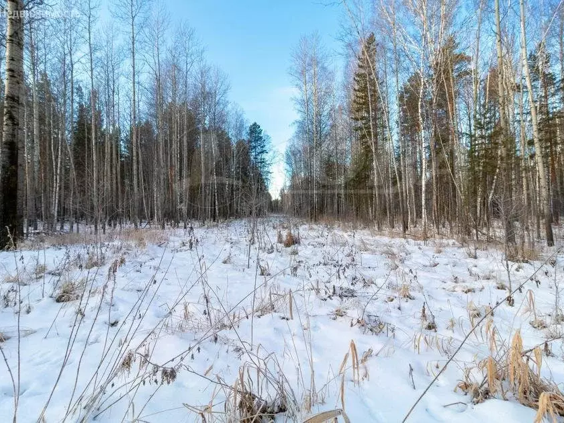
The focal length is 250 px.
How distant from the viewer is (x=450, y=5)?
7.41 metres

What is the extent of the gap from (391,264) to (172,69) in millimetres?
14826

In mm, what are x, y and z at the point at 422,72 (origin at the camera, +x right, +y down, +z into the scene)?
(4253, -4208, 7750)

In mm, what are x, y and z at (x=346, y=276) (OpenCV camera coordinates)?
(929, 934, 3650)

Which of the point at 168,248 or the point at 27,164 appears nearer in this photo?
the point at 168,248

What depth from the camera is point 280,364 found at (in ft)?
5.36

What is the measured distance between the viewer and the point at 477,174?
7070 mm

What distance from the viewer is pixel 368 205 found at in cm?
1710

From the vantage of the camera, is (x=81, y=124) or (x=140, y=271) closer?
(x=140, y=271)

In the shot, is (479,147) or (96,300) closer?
(96,300)

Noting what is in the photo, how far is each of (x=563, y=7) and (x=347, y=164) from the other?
12825 mm

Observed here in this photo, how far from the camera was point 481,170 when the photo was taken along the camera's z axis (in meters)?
7.00

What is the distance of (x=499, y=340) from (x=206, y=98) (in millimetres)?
18165

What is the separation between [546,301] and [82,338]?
449 cm

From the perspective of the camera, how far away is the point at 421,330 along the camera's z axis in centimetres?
215

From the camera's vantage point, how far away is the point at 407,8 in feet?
26.9

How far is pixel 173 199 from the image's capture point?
14535 millimetres

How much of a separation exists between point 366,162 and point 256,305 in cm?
1526

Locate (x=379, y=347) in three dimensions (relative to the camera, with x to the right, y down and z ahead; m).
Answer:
(0.72, 1.01, 1.89)

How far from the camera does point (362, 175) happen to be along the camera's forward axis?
16.8 m

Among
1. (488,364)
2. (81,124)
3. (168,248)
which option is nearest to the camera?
(488,364)

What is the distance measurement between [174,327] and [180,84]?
1509 cm

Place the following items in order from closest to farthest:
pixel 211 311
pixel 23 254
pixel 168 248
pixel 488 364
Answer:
pixel 488 364 < pixel 211 311 < pixel 23 254 < pixel 168 248
